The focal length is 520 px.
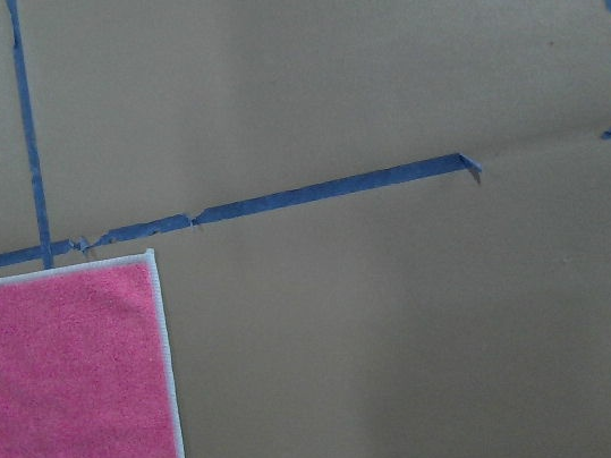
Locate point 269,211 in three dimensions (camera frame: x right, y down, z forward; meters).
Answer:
(-0.024, -0.011, 0.340)

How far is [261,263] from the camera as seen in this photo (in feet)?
1.119

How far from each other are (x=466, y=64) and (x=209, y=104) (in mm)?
167

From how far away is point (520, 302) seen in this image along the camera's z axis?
29.0 cm

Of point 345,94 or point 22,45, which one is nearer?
point 345,94

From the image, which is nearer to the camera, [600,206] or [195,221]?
[600,206]

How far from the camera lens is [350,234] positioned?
12.68 inches

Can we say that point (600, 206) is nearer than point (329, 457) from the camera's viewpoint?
Yes

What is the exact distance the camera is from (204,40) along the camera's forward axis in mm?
360

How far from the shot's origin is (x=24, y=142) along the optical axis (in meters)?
0.410

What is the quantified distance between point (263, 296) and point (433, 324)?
0.356ft

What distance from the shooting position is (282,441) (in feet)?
1.092

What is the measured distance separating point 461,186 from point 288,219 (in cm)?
10.8

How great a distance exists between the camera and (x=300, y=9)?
337mm

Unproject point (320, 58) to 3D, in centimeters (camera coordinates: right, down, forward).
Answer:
(0.9, -10.7, 33.2)

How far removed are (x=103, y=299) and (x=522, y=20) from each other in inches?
12.80

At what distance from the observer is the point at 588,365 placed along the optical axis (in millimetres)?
278

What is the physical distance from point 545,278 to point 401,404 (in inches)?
4.30

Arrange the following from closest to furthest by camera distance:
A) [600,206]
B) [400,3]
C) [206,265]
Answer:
1. [600,206]
2. [400,3]
3. [206,265]

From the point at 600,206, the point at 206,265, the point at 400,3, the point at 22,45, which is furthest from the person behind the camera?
the point at 22,45

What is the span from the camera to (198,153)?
35.8cm

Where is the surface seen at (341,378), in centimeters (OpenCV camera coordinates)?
(2.2, 9.2, 32.1)

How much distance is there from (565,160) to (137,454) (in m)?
0.334
